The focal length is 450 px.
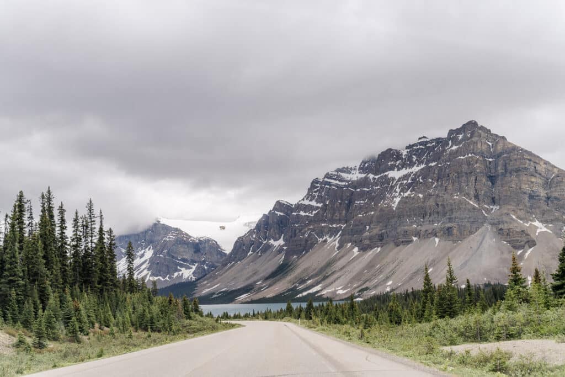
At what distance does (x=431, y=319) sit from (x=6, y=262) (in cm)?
5621

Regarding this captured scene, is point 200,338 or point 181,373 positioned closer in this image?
point 181,373

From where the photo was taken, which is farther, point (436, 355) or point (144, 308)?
point (144, 308)

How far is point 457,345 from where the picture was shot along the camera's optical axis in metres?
26.2

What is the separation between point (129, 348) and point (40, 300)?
27.4 metres

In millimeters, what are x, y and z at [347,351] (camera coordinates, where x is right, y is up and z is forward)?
(3557, -8931, 24453)

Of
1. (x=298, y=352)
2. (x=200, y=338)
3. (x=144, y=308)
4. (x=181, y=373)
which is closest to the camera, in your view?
(x=181, y=373)

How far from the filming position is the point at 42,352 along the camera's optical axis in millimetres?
33938

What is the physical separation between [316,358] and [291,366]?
322 centimetres

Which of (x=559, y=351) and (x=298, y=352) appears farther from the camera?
(x=298, y=352)

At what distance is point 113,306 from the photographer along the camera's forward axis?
6794cm

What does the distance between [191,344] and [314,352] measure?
12.6 meters

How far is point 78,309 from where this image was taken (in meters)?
50.2

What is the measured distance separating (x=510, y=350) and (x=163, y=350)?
746 inches

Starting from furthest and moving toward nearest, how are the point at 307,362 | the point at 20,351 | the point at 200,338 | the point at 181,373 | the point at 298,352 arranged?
the point at 200,338 → the point at 20,351 → the point at 298,352 → the point at 307,362 → the point at 181,373

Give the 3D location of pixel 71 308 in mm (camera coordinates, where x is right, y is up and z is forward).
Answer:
(-23486, -13324, 49594)

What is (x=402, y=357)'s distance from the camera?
2130 cm

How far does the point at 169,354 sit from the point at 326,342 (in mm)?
12365

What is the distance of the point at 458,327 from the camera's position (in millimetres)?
29500

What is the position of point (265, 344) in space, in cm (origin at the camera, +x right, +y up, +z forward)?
(-117, -1048, 3003)

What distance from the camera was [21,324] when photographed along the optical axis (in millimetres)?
44562

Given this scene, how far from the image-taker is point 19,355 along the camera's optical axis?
96.0ft

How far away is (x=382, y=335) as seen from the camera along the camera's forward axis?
3688 cm
